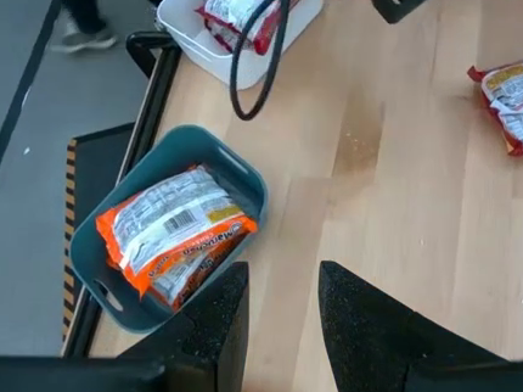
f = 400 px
[request] How far ahead of the fingertips is the teal bin seen at <241, 168>, measured along the gripper's pointing direction?
[reply] 0.312m.
[request] how far r the fingers from the orange packet seen at <171, 231>
[reply] 0.284m.
[request] Left or right: where is the teal bin seen at <241, 168> relative to the jaws?
[reply] Left.
